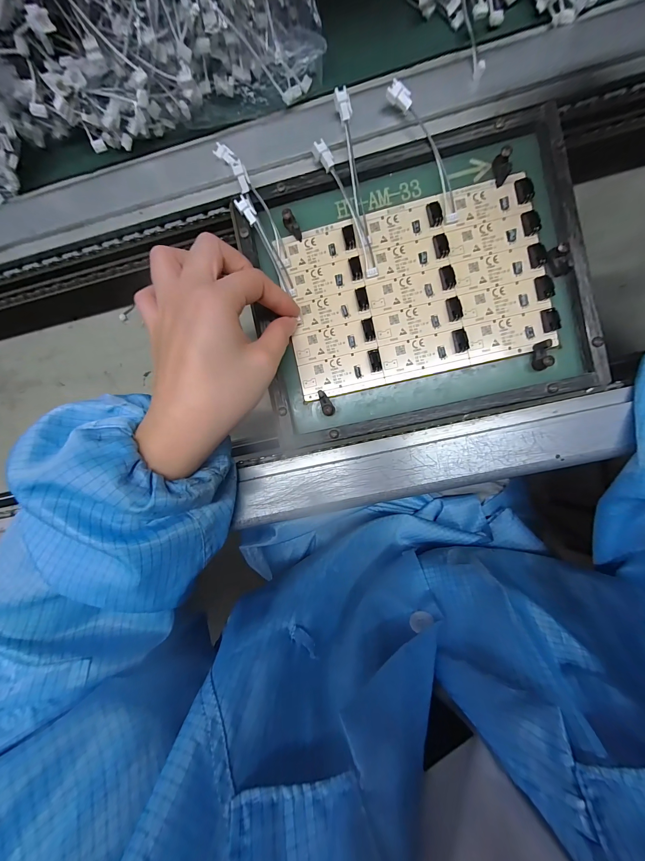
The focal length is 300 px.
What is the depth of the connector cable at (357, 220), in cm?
22.2
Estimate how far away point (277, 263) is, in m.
0.228
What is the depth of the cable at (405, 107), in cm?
21.7
